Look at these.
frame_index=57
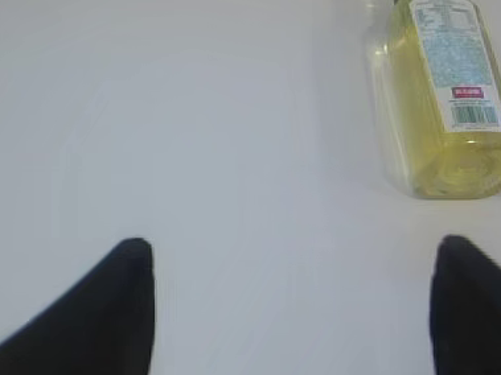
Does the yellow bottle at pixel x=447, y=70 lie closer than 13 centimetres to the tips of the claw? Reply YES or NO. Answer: NO
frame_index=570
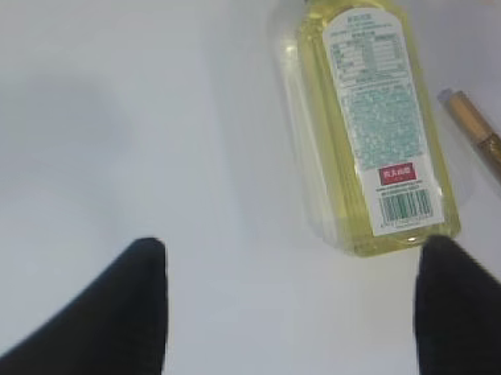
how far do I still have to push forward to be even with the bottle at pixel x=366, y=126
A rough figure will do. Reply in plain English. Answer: 21 centimetres ahead.
